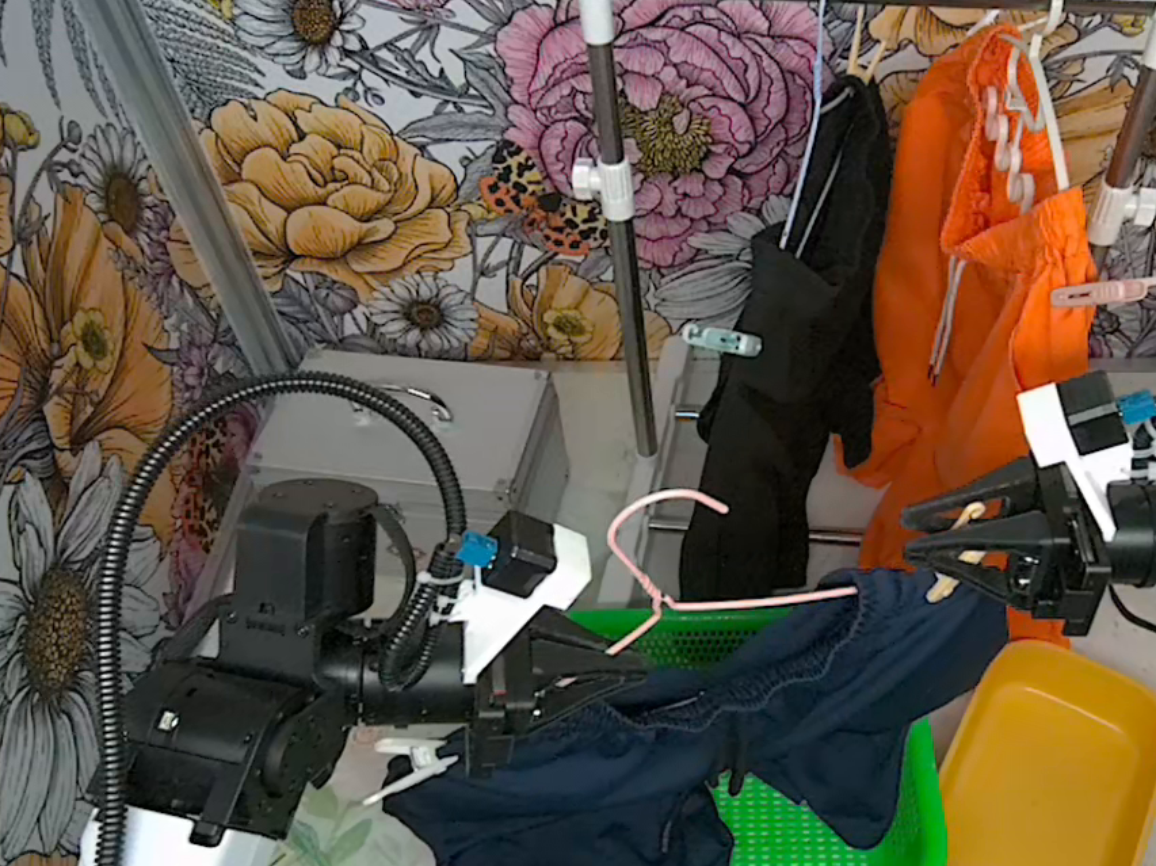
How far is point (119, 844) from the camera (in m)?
0.42
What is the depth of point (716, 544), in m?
0.84
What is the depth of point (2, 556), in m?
0.80
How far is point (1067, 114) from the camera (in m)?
1.02
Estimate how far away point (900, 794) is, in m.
0.85
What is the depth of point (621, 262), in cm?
88.6
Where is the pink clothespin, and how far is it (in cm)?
(1068, 294), 67.4 cm
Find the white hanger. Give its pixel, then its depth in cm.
(1048, 107), 70.5 cm
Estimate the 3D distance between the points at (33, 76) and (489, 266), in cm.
44.6
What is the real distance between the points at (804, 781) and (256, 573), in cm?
53.2
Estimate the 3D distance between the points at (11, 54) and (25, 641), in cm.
46.2
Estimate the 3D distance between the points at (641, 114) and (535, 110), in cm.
10.5
